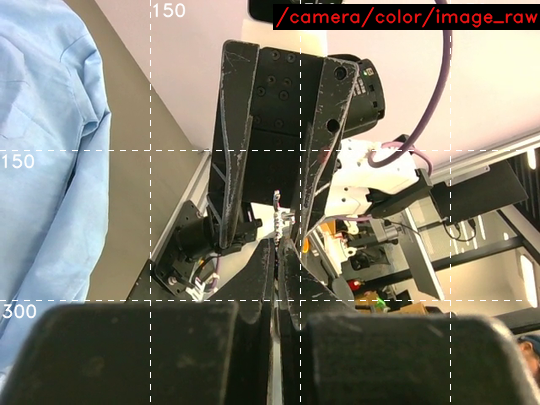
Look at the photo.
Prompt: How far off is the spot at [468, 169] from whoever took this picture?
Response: 80.3 cm.

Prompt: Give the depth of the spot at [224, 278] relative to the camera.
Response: 66.7 cm.

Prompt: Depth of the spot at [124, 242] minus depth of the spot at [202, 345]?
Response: 42.8 cm.

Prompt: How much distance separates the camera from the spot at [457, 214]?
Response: 94.2 cm.

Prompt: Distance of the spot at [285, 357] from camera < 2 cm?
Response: No.

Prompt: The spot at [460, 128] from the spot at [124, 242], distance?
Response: 73.2 cm.

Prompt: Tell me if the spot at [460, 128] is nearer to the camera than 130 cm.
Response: Yes.

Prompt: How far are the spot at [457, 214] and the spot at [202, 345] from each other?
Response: 105.6 cm.

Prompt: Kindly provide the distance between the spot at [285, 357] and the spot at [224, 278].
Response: 63.5 cm.

